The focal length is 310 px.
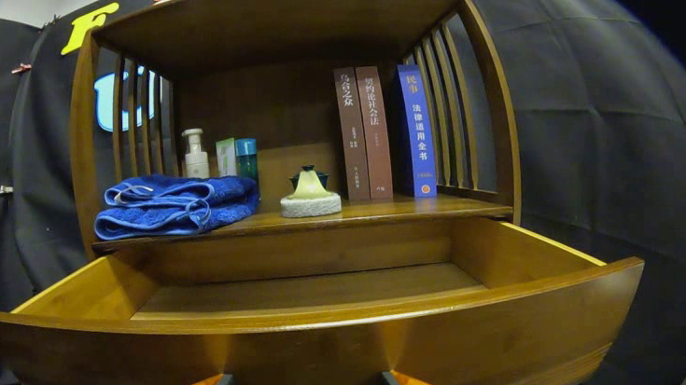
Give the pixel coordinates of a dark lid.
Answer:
[308, 168]

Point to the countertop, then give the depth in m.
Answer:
(431,209), 0.360 m

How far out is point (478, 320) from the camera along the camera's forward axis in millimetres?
127

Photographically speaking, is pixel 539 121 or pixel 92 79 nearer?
pixel 92 79

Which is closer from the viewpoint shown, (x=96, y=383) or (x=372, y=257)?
(x=96, y=383)

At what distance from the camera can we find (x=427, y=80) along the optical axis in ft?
1.766

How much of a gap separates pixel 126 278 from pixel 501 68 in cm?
58.1

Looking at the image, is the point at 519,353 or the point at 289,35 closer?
the point at 519,353

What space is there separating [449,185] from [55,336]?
22.39 inches

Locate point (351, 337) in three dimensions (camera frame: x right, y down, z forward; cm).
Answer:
(0.5, 7.1, 11.8)

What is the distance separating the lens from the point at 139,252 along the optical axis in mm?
370

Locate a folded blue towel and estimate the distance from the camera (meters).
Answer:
(175, 205), 0.302 meters

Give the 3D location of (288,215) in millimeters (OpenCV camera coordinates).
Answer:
(-64, 31, 356)

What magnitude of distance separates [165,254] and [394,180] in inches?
17.58

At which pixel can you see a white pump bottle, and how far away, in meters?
(195,156), 0.528 meters

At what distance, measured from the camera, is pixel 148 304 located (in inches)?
13.74

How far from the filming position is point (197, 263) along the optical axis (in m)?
0.426

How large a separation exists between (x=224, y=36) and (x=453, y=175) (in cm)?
49.2

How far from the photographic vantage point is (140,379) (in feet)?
0.341

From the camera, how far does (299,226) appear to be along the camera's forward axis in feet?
1.029

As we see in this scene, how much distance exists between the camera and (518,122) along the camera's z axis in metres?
0.847
